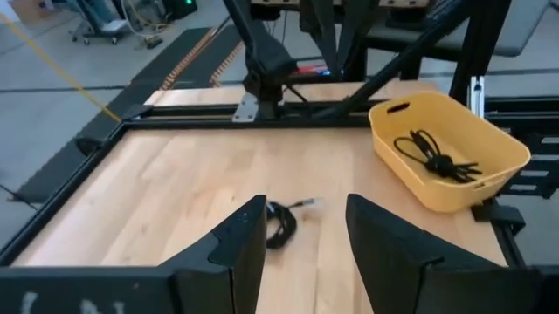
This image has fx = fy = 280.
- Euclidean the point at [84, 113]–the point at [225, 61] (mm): 1410
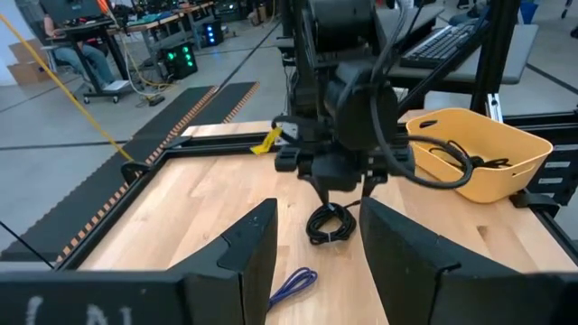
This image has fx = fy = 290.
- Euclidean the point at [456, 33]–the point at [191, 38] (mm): 5817
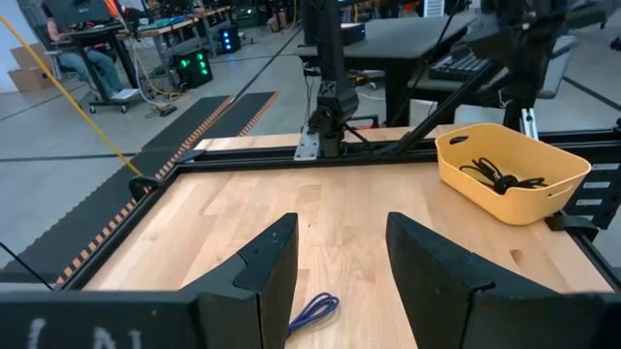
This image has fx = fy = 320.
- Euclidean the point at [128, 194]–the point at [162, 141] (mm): 953
